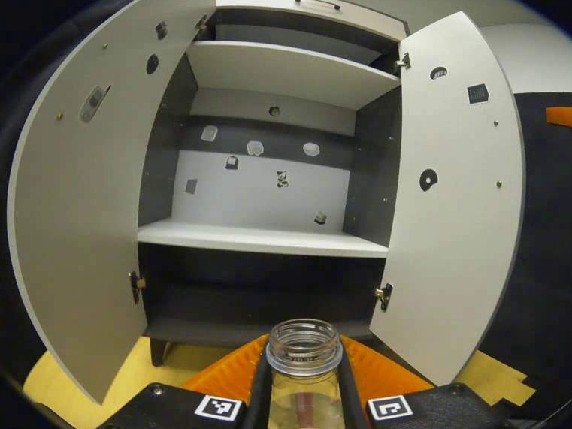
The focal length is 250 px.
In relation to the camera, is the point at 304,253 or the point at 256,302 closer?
the point at 304,253

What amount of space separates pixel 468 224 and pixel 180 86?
2.031ft

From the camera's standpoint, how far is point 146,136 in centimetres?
31.3

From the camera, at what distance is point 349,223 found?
0.641 meters

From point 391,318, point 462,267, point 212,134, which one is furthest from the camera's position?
point 212,134

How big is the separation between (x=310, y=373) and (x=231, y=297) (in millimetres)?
496

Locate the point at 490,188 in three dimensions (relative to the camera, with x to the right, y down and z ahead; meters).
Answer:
(0.251, -0.045, 0.217)

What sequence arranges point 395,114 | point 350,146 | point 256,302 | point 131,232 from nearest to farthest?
point 131,232 → point 395,114 → point 256,302 → point 350,146

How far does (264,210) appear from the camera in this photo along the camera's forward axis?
64.4cm

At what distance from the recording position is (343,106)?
0.651 meters

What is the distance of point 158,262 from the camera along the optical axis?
0.471 meters

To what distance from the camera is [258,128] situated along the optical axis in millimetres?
619

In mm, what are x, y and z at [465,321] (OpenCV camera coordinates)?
(232, 153, 217)

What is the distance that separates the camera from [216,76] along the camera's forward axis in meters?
0.517

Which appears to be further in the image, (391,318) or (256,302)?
(256,302)

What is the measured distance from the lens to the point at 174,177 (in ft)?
1.883

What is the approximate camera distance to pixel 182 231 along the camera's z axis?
1.344 ft

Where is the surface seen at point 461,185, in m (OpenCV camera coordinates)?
(0.241, -0.052, 0.267)

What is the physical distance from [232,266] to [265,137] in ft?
1.316

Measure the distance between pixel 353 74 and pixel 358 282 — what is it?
0.552 m

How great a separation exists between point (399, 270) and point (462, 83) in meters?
0.387

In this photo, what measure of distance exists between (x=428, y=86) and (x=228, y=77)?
47.6cm

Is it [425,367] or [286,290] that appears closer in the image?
[425,367]
